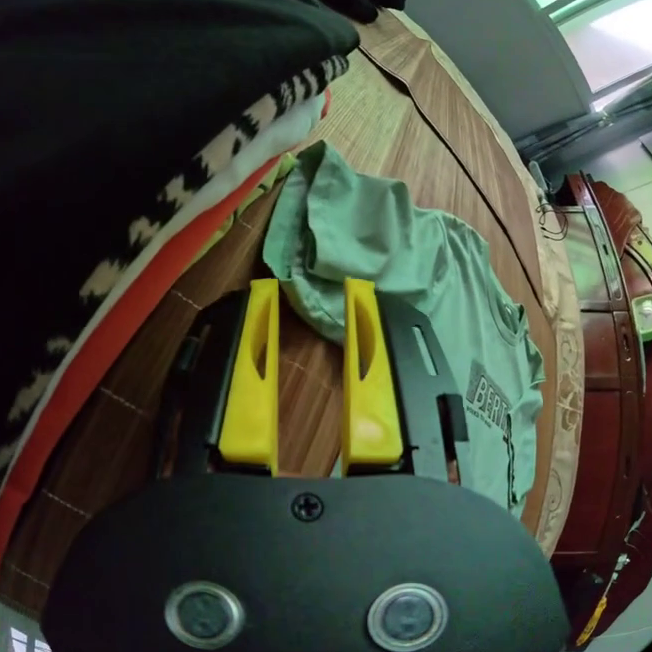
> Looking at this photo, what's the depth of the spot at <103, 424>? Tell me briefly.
Maybe 4.5 inches.
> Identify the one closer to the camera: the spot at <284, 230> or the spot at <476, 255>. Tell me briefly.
It looks like the spot at <284, 230> is nearer.
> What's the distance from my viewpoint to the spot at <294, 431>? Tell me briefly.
Roughly 7.2 inches from the viewpoint.
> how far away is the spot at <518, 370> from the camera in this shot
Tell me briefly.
It's about 18.6 inches away.
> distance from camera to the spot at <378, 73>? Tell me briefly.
Around 13.7 inches.
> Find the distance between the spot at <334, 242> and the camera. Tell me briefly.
About 8.1 inches from the camera.
